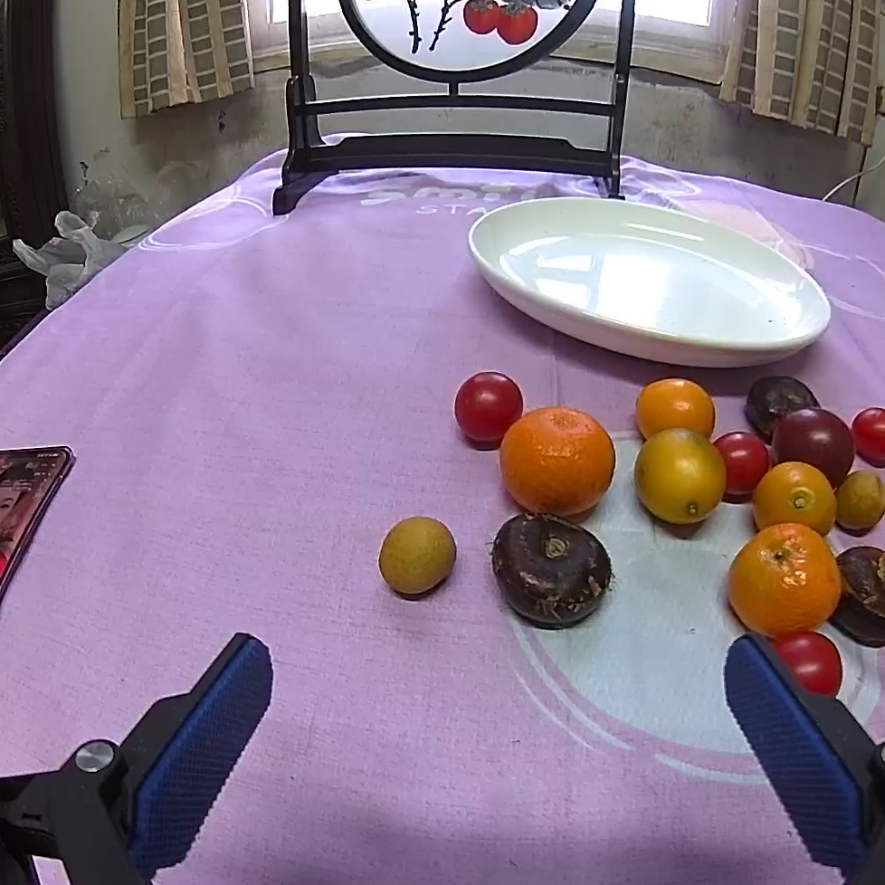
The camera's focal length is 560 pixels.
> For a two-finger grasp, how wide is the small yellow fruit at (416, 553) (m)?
My estimate is 0.026 metres.
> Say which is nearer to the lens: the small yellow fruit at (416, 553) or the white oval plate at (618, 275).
The small yellow fruit is nearer the lens.
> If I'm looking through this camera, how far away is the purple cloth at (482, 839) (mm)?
The depth is 136 millimetres.
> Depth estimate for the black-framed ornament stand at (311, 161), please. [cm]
Close to 52.9 centimetres.
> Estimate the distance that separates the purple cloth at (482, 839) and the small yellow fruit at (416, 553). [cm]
~9.5 centimetres
